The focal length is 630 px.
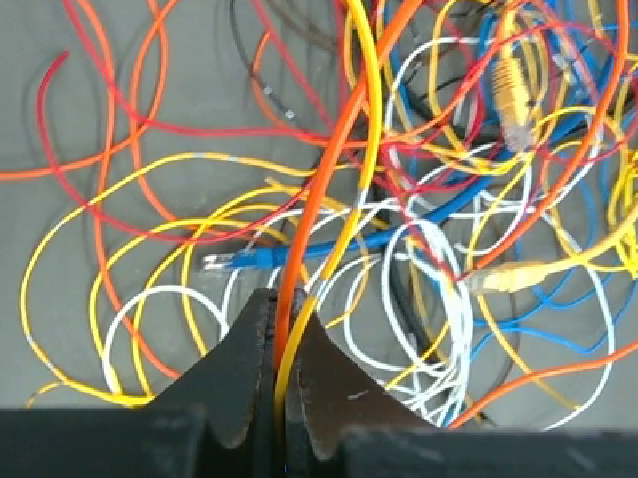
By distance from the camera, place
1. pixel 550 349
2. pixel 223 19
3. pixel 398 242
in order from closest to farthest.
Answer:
pixel 223 19, pixel 398 242, pixel 550 349

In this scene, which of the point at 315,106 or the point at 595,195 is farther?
the point at 595,195

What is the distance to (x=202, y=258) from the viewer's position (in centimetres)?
26.3

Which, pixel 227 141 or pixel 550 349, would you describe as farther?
pixel 550 349

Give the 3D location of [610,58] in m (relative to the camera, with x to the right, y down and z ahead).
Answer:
(0.170, -0.106, 0.372)

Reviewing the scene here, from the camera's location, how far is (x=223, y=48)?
26.0cm

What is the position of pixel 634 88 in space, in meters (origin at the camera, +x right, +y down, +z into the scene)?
(0.193, -0.093, 0.393)

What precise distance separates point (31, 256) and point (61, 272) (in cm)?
1.3

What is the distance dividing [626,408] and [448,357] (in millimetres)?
172

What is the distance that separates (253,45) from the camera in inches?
10.51

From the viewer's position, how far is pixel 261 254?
0.862ft

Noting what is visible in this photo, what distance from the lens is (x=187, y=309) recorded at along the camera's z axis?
25.8 centimetres

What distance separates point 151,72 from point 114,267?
0.262 ft

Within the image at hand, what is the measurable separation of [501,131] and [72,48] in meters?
0.213

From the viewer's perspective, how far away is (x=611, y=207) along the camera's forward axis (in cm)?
39.0

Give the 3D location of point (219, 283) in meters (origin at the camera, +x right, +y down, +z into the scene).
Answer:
(-0.043, 0.019, 0.268)

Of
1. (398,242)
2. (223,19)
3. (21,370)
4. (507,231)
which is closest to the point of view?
(21,370)

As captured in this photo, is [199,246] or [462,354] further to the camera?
[462,354]

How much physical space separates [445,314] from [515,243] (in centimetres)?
6.2

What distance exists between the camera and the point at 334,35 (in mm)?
286

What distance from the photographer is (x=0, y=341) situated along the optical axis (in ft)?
0.743

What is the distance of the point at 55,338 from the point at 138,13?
132 millimetres

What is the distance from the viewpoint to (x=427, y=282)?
0.325m
